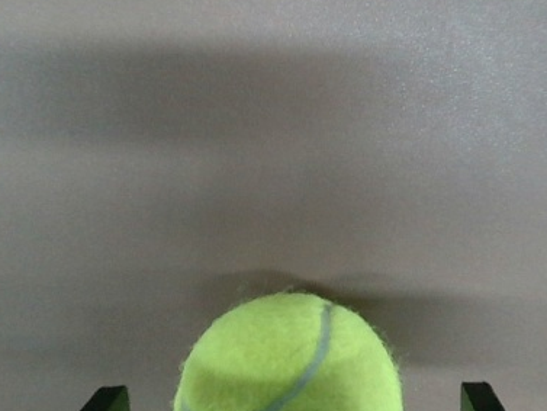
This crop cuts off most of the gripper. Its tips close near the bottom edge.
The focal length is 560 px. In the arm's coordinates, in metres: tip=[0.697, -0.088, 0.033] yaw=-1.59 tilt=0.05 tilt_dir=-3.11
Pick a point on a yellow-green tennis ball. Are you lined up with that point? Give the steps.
Yellow-green tennis ball: at (289, 404)
Where the gripper would land: (296, 394)
Error right in the picture ≈ 0.000 m
Error up in the picture ≈ 0.008 m
Picture right, in the arm's axes = (cos(yaw), sin(yaw)) = (cos(-1.59), sin(-1.59)) = (-0.019, -1.000)
Picture up, in the arm's axes = (-sin(yaw), cos(yaw)) = (1.000, -0.019)
Move = error right * picture right + error up * picture up = 0.000 * (-0.019, -1.000) + 0.008 * (1.000, -0.019) = (0.008, 0.000) m
Target = tip + move = (0.697, -0.088) + (0.008, 0.000) = (0.705, -0.088) m
Length of the move = sqrt(0.008^2 + 0.000^2) = 0.008 m
Lined up (within 0.02 m)? 0.008 < 0.02, so yes
